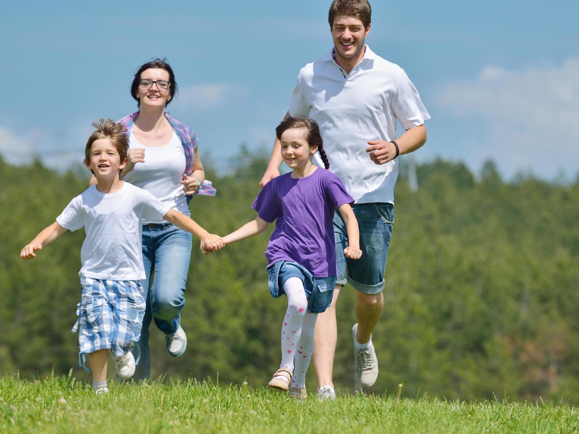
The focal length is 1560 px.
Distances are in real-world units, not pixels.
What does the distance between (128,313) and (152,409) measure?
10.7 feet

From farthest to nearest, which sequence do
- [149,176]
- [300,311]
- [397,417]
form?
[149,176]
[300,311]
[397,417]

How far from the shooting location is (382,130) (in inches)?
489

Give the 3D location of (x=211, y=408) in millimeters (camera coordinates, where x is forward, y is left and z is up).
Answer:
(9834, 489, -1210)

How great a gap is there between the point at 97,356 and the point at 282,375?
73.8 inches

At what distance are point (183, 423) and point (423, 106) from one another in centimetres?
517

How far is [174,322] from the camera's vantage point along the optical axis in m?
14.1

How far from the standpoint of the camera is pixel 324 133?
41.0 ft

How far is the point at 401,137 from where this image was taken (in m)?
12.2

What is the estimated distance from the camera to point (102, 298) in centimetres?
1177

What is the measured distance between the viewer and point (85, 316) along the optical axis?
11760mm

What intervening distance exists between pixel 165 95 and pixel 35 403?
13.7ft

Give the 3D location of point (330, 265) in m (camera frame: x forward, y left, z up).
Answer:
(11.58, -0.30, -0.36)

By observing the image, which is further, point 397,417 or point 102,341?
point 102,341

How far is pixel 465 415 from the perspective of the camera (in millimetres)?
9598

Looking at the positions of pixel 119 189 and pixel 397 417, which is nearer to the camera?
pixel 397 417

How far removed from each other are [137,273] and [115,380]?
142 cm

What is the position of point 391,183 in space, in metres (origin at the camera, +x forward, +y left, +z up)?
(12.74, -0.84, 0.28)

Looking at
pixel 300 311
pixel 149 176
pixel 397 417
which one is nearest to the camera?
pixel 397 417

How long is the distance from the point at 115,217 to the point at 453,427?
419 centimetres

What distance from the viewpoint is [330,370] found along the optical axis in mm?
12306

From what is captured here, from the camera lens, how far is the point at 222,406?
10.00m

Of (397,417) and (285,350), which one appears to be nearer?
(397,417)
